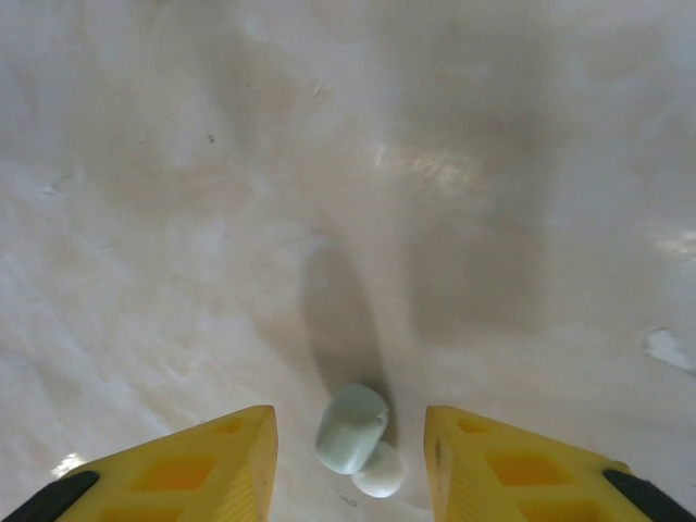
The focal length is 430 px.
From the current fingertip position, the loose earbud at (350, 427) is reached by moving 0 mm to the left, 8 mm down and 7 mm forward.
